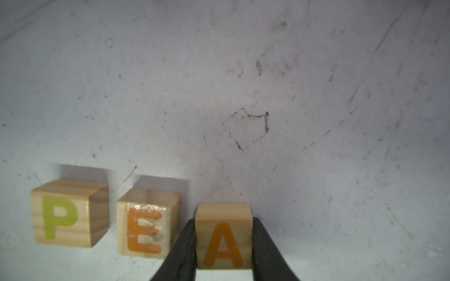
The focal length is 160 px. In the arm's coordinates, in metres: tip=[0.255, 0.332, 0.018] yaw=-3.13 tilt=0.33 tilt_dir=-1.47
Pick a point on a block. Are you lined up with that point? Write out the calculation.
Block: pixel (222, 238)
Spot straight below the gripper: (223, 227)
Offset right in the image ≈ 0.000 m
Offset up in the image ≈ 0.002 m
Image right, in the arm's axes = (cos(yaw), sin(yaw)) = (cos(-3.13), sin(-3.13)) = (-1.000, -0.012)
Image up, in the arm's axes = (-sin(yaw), cos(yaw)) = (0.012, -1.000)
Move = offset right × image right + offset up × image up = 0.000 × (-1.000, -0.012) + 0.002 × (0.012, -1.000) = (0.000, -0.002) m
New position = tip + move = (0.255, 0.332) + (0.000, -0.002) = (0.255, 0.330) m
Length of the move = √(0.000² + (-0.002)²) = 0.002 m
Lined up (within 0.02 m)? 0.002 < 0.02, so yes
